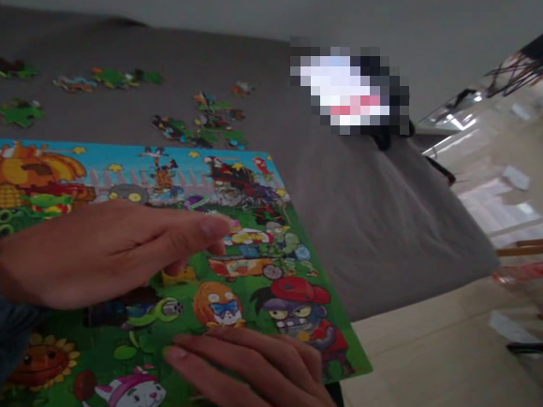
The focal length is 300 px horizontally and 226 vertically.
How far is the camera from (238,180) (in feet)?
1.051

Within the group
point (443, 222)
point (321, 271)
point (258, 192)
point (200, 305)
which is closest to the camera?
point (200, 305)

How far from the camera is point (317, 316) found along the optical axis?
9.67 inches

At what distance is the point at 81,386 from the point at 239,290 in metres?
0.138

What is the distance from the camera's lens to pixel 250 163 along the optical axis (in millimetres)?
347

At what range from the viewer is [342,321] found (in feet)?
0.823

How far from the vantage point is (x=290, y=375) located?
0.489 feet

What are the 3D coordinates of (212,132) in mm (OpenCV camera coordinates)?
(-67, -103, 357)

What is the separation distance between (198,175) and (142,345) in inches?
8.23

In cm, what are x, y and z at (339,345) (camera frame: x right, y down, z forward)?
(5.6, 15.0, 23.4)

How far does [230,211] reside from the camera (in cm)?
28.7

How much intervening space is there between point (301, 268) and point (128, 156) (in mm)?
212

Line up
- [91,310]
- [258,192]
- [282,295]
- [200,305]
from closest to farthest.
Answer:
[91,310]
[200,305]
[282,295]
[258,192]

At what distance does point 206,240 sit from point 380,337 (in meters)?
1.283

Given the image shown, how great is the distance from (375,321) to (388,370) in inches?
8.78

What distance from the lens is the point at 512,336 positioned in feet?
4.992

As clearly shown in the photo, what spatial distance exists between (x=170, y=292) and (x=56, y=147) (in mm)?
199

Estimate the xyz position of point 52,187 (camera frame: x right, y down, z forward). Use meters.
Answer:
(-0.175, -0.022, 0.220)

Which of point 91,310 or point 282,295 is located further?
point 282,295

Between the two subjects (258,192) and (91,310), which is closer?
(91,310)

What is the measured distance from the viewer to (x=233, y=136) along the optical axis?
37.0 cm

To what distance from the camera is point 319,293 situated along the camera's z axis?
263mm
